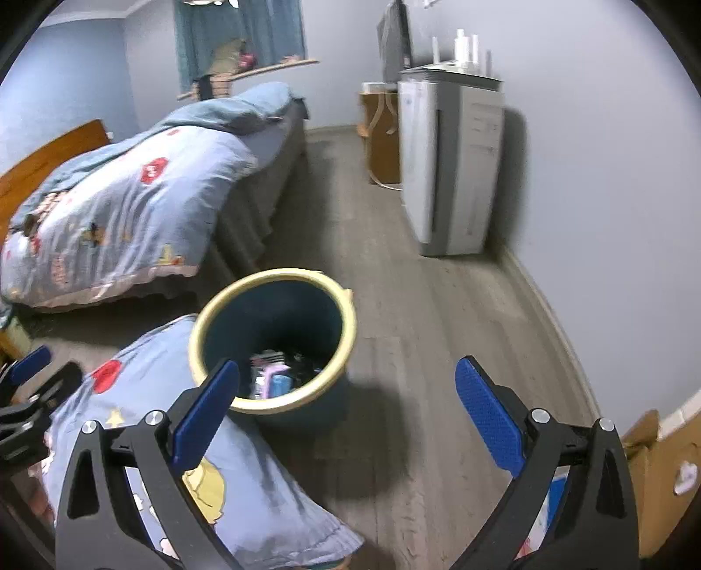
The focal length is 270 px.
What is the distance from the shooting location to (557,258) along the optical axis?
52.9 cm

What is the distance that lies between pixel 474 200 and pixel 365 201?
1.953 ft

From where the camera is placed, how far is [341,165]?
5.489ft

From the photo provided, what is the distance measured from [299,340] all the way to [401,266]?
45.8 centimetres

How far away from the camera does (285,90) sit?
1.119m

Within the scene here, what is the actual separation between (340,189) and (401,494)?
133.8 centimetres

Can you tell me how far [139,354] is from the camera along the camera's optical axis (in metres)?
0.381

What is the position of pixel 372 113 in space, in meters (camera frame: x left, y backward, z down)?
(-0.122, -1.105, -0.837)

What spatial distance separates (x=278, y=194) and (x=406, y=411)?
3.061ft

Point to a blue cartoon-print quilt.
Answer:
[114, 210]

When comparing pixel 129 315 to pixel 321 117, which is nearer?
pixel 129 315

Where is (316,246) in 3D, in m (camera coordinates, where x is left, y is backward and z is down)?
(0.112, -0.988, -0.152)

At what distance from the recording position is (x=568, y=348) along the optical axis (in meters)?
0.481

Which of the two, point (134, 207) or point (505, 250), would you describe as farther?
point (505, 250)

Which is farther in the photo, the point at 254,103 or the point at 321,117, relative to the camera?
the point at 321,117

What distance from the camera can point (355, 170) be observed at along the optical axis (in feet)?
5.130

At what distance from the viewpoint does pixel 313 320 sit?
0.505 meters

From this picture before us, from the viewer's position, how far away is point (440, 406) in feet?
1.695
